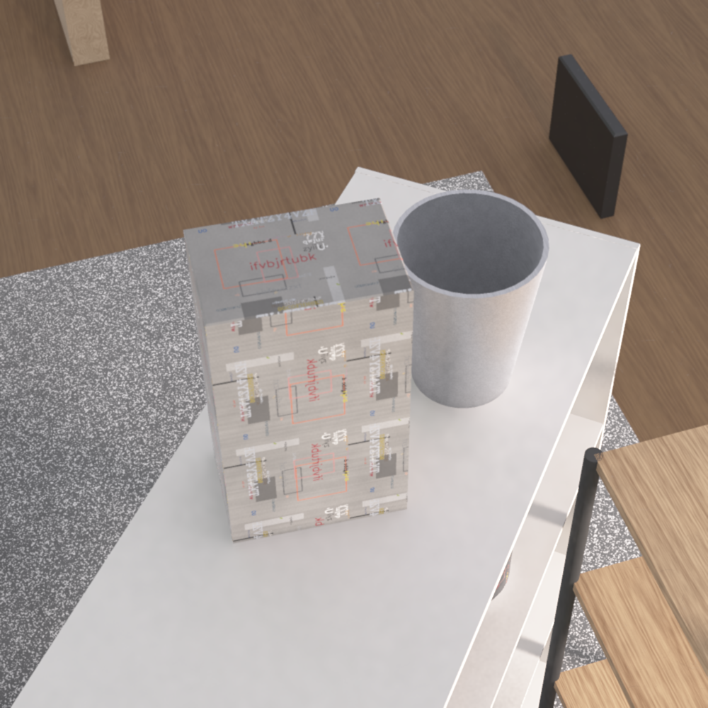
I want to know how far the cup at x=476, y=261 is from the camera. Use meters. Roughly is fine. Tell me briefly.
Looks like 0.8 metres.

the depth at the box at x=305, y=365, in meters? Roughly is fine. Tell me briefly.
0.7 metres or so.

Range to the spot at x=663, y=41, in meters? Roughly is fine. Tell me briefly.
It's about 3.3 metres away.

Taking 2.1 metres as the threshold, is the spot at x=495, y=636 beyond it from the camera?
No.

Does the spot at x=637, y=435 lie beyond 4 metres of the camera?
No.

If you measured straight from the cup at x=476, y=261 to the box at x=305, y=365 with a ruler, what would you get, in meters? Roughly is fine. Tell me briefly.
approx 0.2 metres

